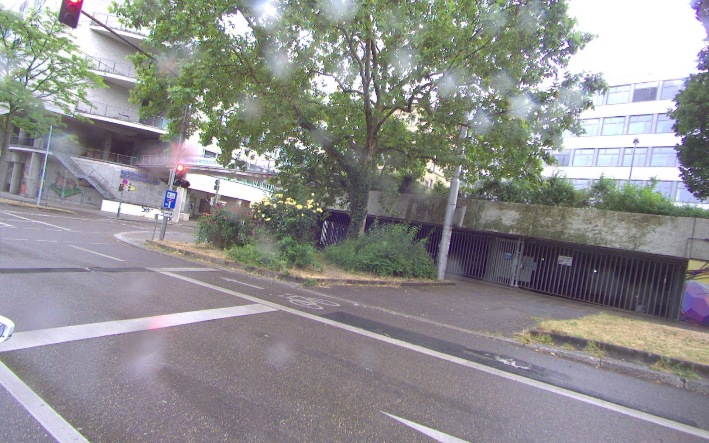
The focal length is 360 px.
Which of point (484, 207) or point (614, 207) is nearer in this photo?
point (614, 207)

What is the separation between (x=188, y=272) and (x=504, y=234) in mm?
14900

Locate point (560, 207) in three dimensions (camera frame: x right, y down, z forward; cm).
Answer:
(952, -106, 1696)

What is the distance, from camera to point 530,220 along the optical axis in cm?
1757

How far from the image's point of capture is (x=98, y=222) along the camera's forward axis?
23.8 meters

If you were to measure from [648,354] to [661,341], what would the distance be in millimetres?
1822

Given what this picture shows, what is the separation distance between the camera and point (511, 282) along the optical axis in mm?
18719

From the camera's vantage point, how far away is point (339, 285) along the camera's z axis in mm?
10193

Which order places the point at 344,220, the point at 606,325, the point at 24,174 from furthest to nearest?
the point at 24,174 → the point at 344,220 → the point at 606,325

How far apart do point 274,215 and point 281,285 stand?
294 centimetres

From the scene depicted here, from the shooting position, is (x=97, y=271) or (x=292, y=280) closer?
(x=97, y=271)

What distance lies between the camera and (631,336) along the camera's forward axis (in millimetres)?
7528

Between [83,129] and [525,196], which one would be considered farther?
[83,129]

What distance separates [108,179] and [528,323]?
4185cm

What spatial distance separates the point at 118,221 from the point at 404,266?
23869mm

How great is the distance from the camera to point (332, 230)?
1385 inches

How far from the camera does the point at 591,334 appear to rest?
23.1 ft

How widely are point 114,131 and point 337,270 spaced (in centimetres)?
3878

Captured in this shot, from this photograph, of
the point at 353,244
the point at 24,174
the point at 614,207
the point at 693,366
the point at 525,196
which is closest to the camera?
the point at 693,366

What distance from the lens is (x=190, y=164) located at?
31.5m

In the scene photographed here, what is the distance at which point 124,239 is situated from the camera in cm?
1460

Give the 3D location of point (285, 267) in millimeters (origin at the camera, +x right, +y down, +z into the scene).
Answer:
(-1958, 953, 10089)

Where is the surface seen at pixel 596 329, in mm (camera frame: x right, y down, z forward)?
(5115, 2007, 7746)
